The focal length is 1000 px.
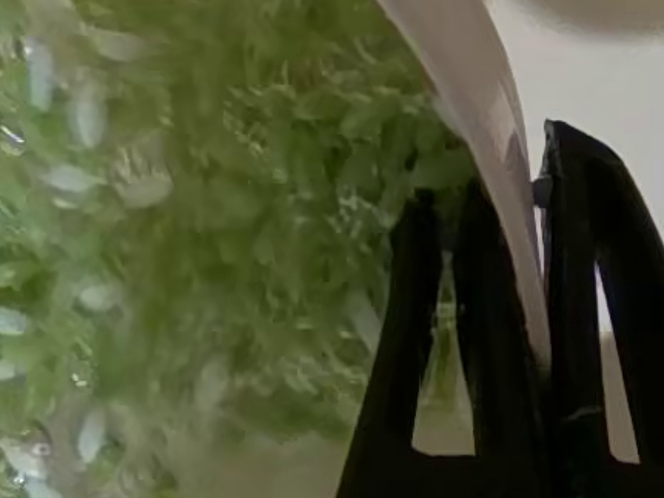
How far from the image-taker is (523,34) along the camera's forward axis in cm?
26.4

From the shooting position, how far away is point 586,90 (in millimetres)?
261

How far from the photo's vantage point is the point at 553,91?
0.872ft

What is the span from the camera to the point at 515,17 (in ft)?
0.860

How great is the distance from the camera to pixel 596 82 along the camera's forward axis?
0.259m
